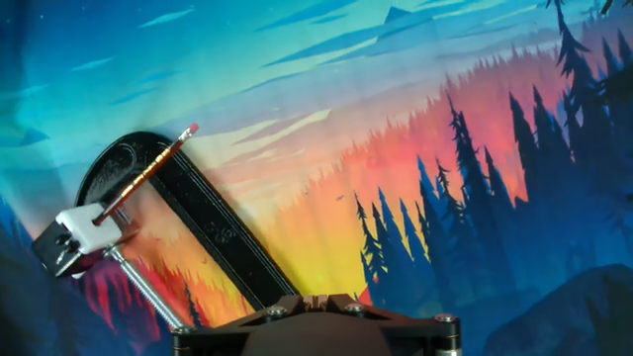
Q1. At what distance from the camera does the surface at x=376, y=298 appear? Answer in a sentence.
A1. The surface at x=376, y=298 appears at a camera distance of 0.456 m.

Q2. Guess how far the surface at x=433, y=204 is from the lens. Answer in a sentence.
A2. From the lens, the surface at x=433, y=204 is about 0.433 m away.

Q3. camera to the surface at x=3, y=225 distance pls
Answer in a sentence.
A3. The surface at x=3, y=225 appears at a camera distance of 0.526 m.

